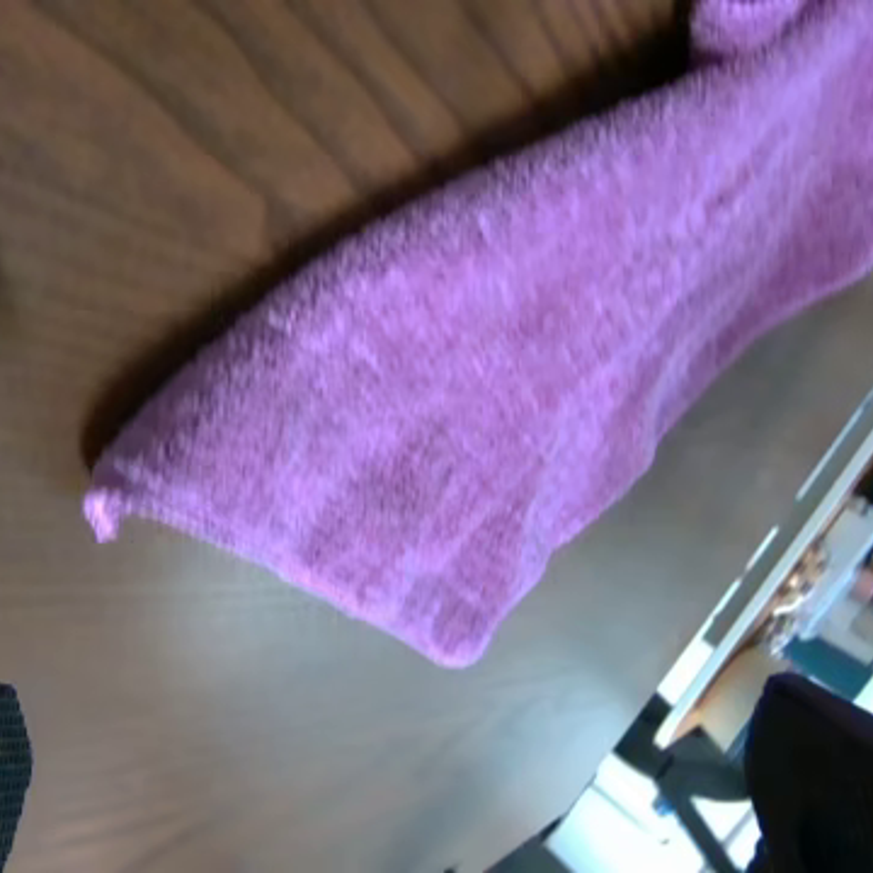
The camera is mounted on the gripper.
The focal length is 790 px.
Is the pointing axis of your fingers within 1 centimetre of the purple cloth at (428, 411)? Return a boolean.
False
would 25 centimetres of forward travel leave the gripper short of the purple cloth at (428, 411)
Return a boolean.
False
